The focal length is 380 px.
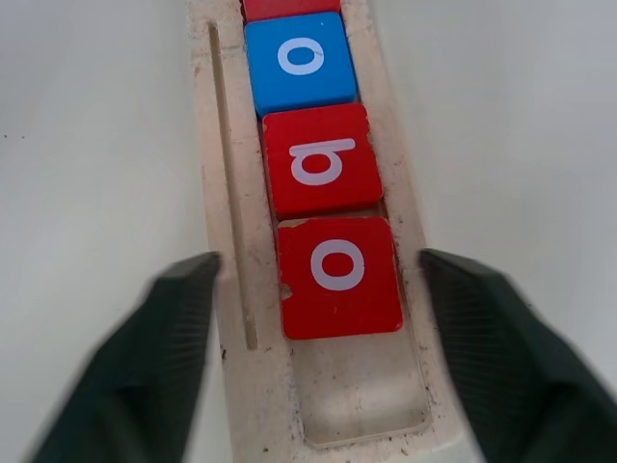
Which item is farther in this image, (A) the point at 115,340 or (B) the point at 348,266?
(B) the point at 348,266

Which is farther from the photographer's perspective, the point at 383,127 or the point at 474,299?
the point at 383,127

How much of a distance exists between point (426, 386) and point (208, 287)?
5.9 centimetres

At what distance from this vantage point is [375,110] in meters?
0.108

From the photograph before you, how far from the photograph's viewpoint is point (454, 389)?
82mm

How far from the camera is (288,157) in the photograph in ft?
0.329

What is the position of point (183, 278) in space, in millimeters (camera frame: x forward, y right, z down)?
(83, -26, 10)

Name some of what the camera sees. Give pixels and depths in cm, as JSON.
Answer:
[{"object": "wooden tray", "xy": [228, 241], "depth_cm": 10.0}, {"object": "letter blocks", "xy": [335, 274], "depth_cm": 9.3}]

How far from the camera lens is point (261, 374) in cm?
9.2

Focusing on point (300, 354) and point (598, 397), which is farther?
point (300, 354)

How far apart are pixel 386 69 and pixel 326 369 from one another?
0.093m

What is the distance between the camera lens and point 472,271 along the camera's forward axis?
0.080m

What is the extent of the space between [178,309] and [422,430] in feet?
0.211

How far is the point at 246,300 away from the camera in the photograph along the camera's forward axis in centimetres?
9.7

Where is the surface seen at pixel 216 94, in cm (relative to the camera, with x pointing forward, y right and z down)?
(11.0, -2.5, -4.0)

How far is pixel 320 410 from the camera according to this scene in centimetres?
9.2

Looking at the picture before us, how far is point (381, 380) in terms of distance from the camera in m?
0.095
